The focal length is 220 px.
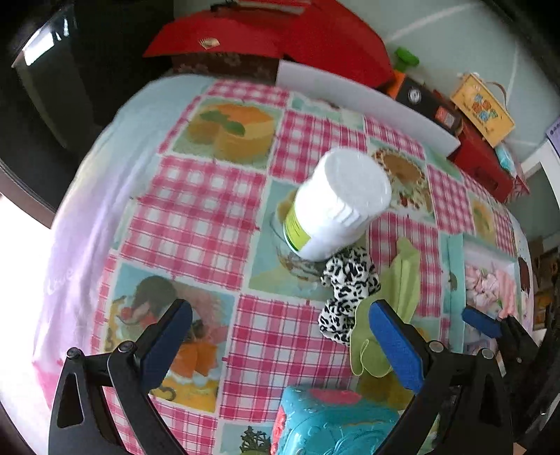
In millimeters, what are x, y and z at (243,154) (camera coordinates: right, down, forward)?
(-40, -97, 225)

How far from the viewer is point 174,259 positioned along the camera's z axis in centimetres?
17.7

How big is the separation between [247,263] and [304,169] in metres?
0.124

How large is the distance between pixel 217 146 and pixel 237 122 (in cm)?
4.8

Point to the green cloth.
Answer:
[396, 307]

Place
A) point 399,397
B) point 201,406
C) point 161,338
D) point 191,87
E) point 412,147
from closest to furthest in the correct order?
point 161,338 < point 201,406 < point 399,397 < point 191,87 < point 412,147

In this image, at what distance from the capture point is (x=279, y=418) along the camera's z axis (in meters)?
0.131

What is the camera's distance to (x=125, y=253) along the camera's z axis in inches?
6.51

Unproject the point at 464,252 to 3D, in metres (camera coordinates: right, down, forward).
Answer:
(0.242, 0.016, 0.203)

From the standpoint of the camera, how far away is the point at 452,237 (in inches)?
9.06

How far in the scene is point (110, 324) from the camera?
0.141 m

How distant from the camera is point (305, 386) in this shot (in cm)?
15.8

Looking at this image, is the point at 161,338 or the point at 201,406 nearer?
the point at 161,338

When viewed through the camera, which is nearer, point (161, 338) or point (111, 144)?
point (161, 338)

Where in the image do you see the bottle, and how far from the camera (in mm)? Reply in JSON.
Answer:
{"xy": [333, 206], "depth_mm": 116}

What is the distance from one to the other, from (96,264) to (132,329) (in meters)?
0.075

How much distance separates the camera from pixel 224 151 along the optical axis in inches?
8.77

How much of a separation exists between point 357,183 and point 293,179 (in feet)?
0.393

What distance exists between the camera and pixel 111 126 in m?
0.208
